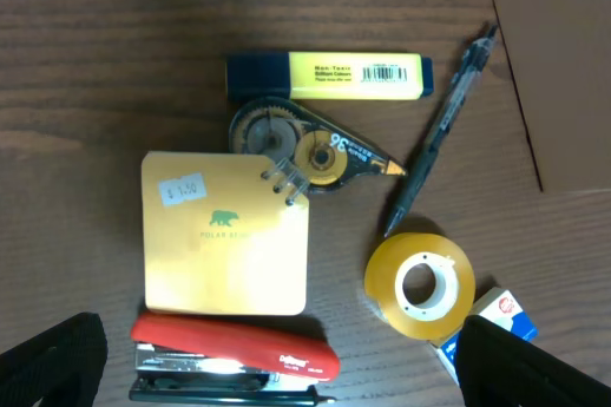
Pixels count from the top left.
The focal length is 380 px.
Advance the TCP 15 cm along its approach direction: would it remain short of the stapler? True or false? False
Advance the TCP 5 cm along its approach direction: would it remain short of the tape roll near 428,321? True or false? True
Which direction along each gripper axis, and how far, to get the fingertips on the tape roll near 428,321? 7.9 cm to the right / 7.3 cm down / 8.1 cm forward
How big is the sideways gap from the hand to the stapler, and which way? 3.2 cm to the left
